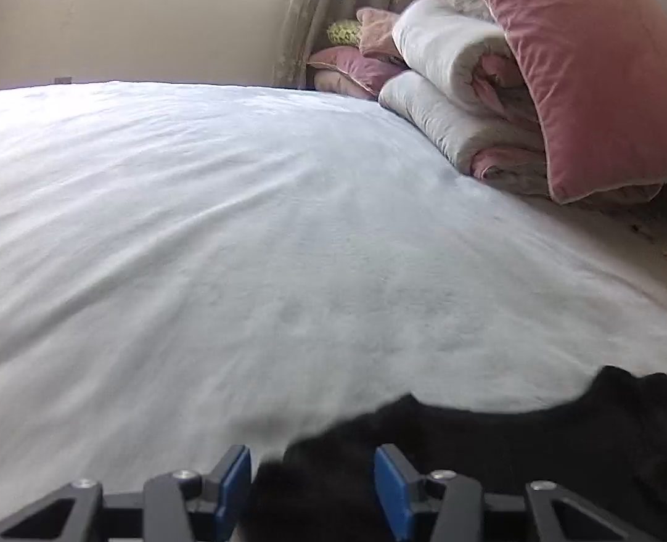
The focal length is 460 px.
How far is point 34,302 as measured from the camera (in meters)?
0.241

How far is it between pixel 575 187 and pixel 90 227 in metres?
0.608

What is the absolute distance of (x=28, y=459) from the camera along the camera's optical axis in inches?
5.98

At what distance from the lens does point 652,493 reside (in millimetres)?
200

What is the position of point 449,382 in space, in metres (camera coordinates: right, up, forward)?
(0.069, -0.065, 0.262)

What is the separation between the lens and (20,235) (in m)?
0.304

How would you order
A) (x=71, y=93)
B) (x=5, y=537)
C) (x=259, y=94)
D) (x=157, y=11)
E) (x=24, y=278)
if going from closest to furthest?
(x=5, y=537) < (x=24, y=278) < (x=71, y=93) < (x=259, y=94) < (x=157, y=11)

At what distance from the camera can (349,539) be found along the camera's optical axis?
0.154 meters

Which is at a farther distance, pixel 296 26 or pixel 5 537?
pixel 296 26

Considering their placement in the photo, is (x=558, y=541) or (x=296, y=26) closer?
(x=558, y=541)

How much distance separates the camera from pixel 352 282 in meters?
0.340

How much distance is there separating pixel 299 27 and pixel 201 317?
1910 mm

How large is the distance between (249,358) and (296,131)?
559mm

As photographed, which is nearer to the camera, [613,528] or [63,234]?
[613,528]

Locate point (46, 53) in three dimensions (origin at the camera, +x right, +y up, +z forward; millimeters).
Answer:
(-1268, 1060, 1640)

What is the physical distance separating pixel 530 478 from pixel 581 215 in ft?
2.039

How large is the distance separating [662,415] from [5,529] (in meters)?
0.374

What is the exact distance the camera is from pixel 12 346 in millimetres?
205

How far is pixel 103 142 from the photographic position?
53.9 cm

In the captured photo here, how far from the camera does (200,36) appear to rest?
6.096ft

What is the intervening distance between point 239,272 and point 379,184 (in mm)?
302

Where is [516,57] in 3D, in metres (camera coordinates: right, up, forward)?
(0.287, 0.347, 0.636)

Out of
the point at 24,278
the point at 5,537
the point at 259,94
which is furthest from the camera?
the point at 259,94
